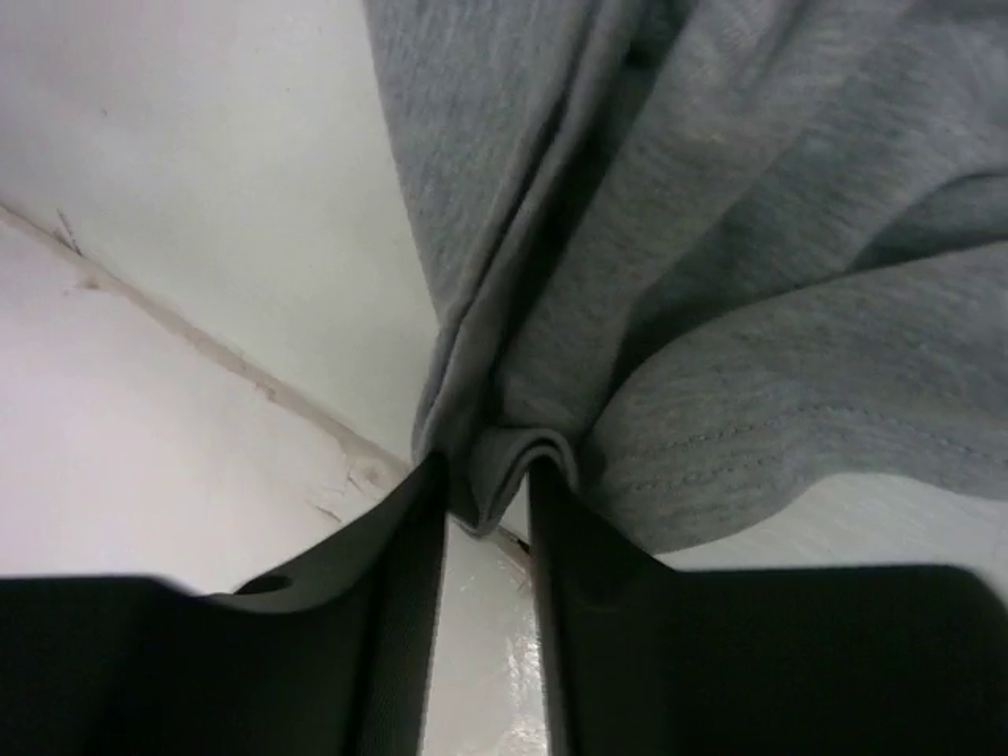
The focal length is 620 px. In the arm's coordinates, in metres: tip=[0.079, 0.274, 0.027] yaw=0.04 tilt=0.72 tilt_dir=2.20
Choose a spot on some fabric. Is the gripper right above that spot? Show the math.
Fabric: at (712, 221)
Where the gripper would land: (486, 463)
Gap right in the image ≈ 0.048 m
Gap up in the image ≈ 0.056 m
Image right, in the arm's axes = (cos(yaw), sin(yaw)) = (cos(0.04), sin(0.04)) = (0.999, 0.040)
Image up, in the arm's axes = (-sin(yaw), cos(yaw)) = (-0.040, 0.999)
Move = gap right × image right + gap up × image up = 0.048 × (0.999, 0.040) + 0.056 × (-0.040, 0.999) = (0.046, 0.058) m
New position = tip + move = (0.079, 0.274) + (0.046, 0.058) = (0.125, 0.332) m
Distance to move = √(0.046² + 0.058²) = 0.074 m
Lined up (within 0.02 m)? 0.074 ≥ 0.02, so no
